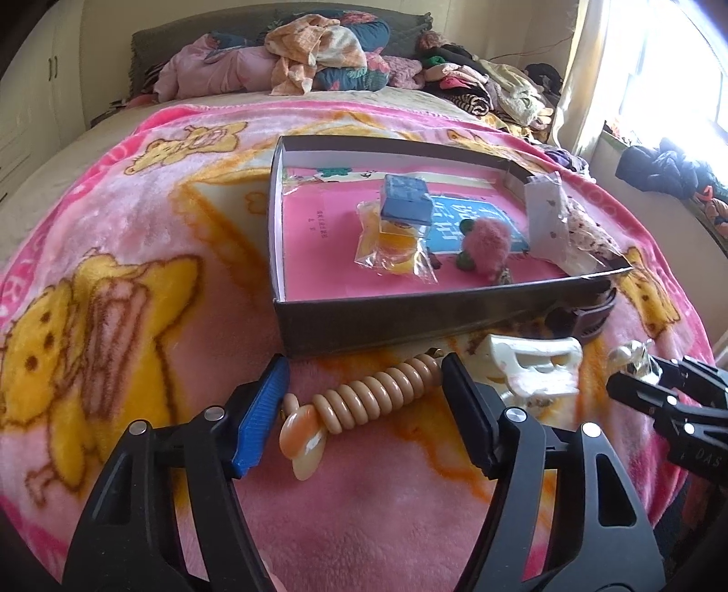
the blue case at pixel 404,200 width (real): 3.1 cm
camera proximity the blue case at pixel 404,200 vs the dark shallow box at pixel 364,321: the dark shallow box
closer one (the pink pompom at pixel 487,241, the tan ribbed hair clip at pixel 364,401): the tan ribbed hair clip
